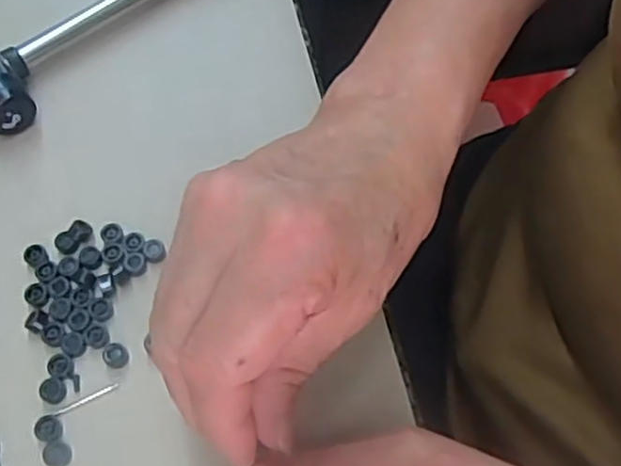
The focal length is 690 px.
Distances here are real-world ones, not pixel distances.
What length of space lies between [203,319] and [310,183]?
48 mm

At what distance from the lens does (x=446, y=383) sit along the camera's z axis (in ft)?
1.216

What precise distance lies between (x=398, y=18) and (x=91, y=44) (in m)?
0.153

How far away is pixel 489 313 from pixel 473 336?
0.013 m

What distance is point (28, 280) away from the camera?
27.8 centimetres

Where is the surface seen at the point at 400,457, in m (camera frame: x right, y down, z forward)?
(0.026, 0.067, 0.214)

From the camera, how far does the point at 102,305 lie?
0.895 feet

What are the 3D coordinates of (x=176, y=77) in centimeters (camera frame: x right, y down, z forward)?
(-6.6, -7.6, 32.9)

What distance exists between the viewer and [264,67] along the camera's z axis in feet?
1.100

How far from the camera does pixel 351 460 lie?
223mm

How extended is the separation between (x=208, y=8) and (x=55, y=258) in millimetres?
152

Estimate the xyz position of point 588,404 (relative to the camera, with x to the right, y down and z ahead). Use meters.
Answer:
(0.107, 0.066, 0.278)

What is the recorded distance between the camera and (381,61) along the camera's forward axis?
10.07 inches

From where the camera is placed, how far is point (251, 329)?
0.185 metres

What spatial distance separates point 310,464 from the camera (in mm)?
227

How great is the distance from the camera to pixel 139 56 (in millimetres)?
332
